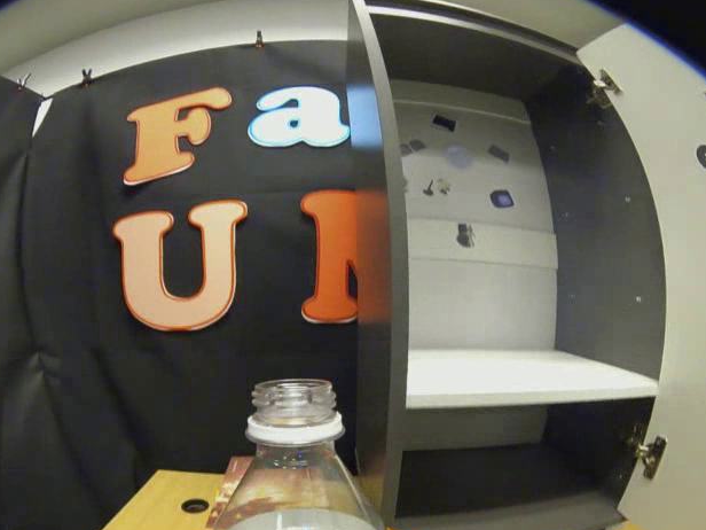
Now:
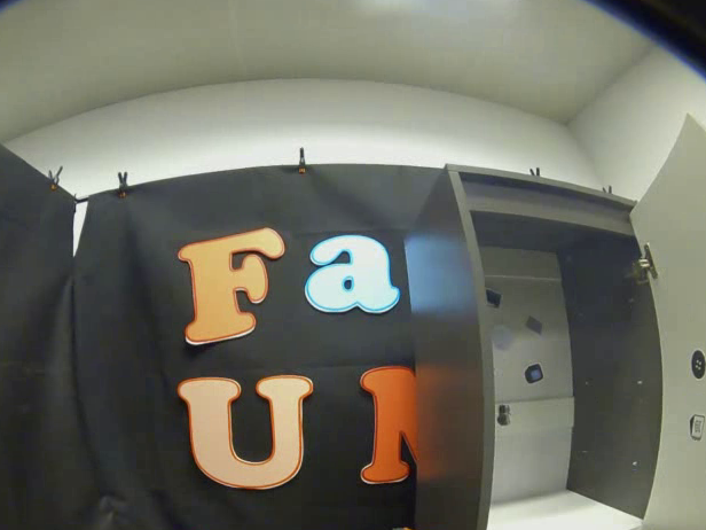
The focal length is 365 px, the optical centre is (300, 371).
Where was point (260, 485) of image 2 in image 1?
[190, 325]
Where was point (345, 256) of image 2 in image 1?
[293, 102]
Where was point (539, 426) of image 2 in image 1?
[512, 257]
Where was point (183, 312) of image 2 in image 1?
[125, 160]
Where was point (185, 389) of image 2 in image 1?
[119, 228]
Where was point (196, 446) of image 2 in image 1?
[128, 287]
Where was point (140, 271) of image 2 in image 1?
[92, 139]
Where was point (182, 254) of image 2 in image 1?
[131, 116]
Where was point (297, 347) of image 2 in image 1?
[235, 178]
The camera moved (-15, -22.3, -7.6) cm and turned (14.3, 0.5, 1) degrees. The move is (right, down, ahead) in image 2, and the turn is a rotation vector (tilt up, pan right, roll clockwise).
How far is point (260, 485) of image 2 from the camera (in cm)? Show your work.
In image 1: (190, 325)
Lens distortion: too large to triangulate
Depth by eye ≈ 84.8 cm
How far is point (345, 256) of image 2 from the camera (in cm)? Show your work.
In image 1: (293, 102)
Lens distortion: too large to triangulate
Depth by eye ≈ 89.1 cm
